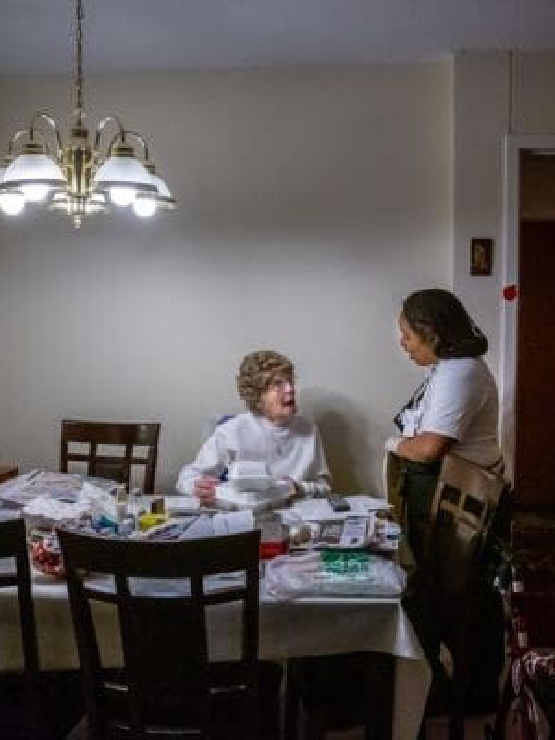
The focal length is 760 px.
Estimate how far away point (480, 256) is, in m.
3.22
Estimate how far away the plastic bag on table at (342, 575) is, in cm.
181.5
